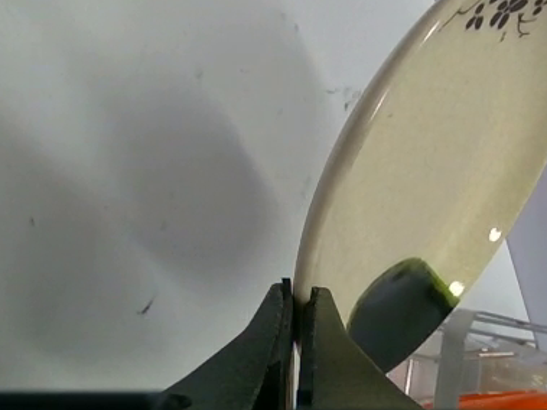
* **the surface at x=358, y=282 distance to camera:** 18 centimeters
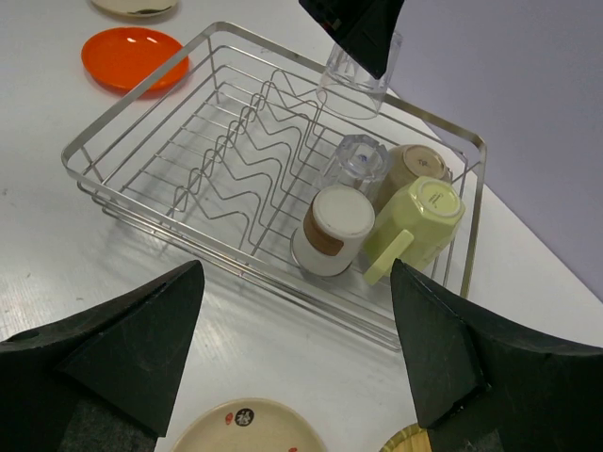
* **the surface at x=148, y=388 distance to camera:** 10 centimeters
